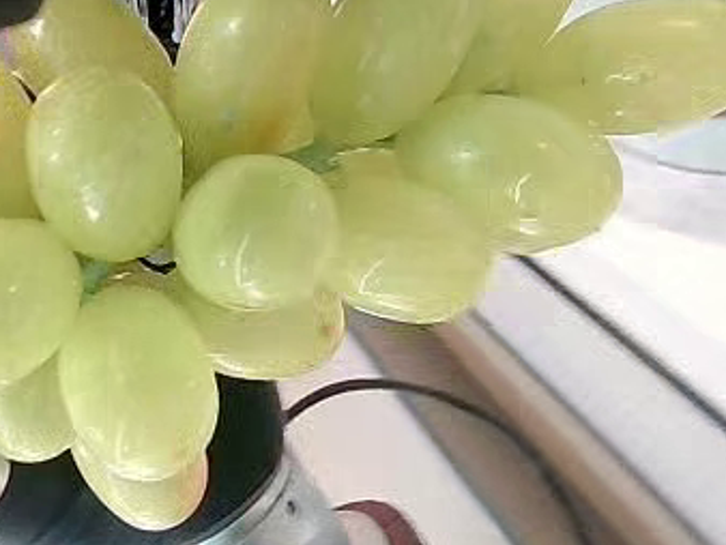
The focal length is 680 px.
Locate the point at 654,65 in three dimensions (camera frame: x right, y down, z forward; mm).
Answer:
(42, -31, 114)

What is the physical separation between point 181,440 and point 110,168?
0.038m

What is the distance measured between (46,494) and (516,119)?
122 millimetres

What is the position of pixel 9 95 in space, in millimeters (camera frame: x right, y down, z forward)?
(-54, -27, 96)

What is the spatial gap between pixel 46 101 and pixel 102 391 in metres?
0.039

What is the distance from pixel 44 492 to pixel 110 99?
10.1 centimetres

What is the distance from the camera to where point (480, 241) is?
0.352 ft

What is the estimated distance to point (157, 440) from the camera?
89 millimetres

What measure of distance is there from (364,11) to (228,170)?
31 millimetres

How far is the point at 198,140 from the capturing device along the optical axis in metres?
0.098

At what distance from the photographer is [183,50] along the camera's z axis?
0.313ft

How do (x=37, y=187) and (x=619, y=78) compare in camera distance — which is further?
(x=619, y=78)

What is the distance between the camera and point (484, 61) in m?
0.112

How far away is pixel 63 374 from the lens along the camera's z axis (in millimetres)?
90

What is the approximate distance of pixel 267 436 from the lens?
180 mm

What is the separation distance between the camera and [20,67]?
0.100 metres

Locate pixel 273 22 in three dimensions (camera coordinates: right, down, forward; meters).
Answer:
(-0.012, -0.034, 0.093)

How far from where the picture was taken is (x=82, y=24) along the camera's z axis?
3.88 inches
